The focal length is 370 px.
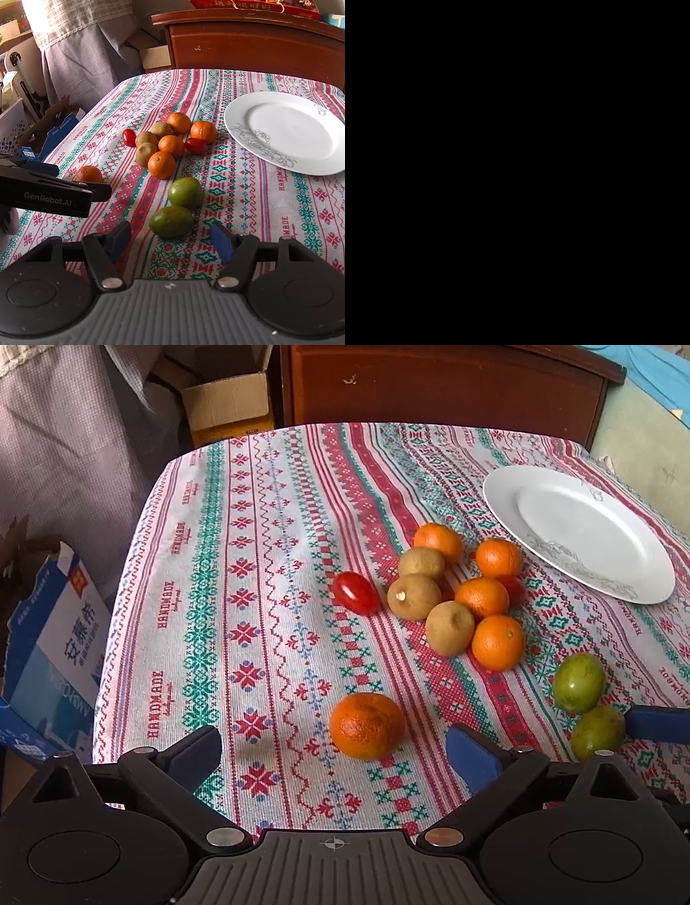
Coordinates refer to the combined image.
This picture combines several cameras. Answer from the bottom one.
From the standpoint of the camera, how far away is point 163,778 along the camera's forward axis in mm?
75

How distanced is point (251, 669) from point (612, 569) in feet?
0.954

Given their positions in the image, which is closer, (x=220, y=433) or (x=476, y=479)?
(x=476, y=479)

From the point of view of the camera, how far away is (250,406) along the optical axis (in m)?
0.458

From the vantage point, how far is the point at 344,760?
0.157 m

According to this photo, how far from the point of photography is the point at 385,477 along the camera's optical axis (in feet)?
1.067

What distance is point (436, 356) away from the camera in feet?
1.097

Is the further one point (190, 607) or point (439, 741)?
point (190, 607)

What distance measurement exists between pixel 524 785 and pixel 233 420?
554mm

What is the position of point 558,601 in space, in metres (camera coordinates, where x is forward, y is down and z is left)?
(0.225, -0.017, -0.146)

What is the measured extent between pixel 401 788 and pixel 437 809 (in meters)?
0.018

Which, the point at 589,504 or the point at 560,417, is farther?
the point at 560,417

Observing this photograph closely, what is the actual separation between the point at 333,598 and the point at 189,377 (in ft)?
2.050

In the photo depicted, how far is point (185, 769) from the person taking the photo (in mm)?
105

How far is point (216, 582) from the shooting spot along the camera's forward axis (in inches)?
9.04

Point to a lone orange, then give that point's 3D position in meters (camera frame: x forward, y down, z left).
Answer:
[367, 725], at (0.141, 0.039, -0.009)

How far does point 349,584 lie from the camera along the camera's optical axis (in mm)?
211

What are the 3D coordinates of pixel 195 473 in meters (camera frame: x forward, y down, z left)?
(0.324, -0.150, 0.145)
